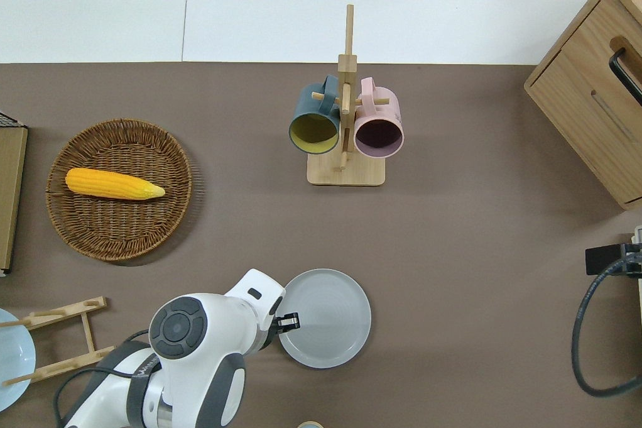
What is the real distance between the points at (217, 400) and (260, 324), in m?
0.130
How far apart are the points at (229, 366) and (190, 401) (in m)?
0.056
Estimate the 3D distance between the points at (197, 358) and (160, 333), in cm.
5.1
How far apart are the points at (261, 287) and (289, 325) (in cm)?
13.5
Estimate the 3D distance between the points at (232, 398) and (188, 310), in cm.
12.8
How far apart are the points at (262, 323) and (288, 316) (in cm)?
13.4
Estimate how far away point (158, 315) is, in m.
0.500
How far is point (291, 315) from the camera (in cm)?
74.7
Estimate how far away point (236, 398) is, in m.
0.552
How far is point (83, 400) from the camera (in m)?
0.503
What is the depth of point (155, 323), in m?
0.497
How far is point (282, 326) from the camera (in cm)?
72.4
